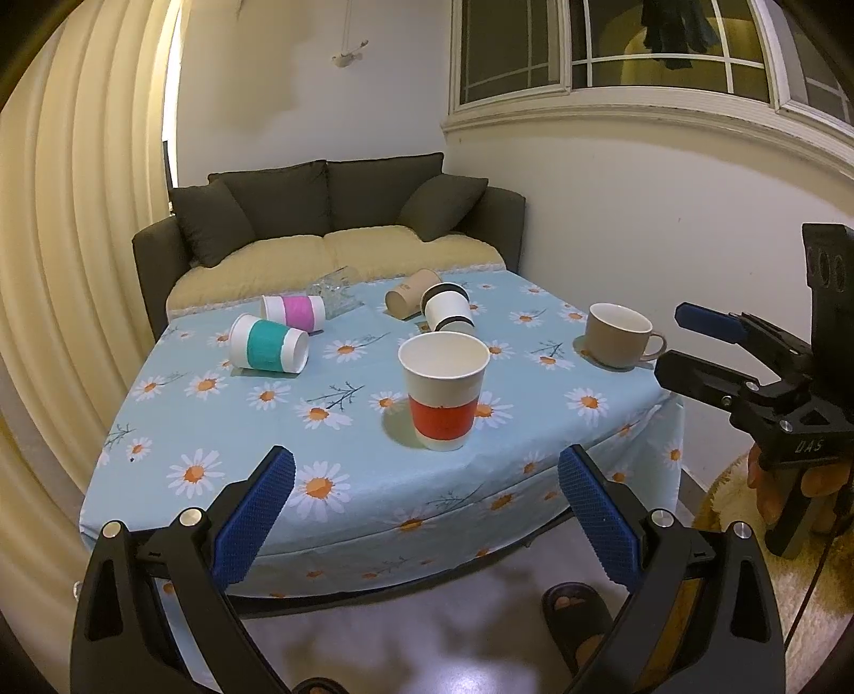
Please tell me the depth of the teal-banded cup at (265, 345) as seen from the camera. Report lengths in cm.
36.2 cm.

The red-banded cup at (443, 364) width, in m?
0.061 m.

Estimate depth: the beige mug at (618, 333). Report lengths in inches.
15.1 in.

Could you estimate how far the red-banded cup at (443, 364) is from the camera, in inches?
10.9 in.

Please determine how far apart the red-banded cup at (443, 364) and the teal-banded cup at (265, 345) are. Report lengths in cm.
22.6 cm.

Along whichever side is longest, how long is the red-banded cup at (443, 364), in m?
0.103 m.

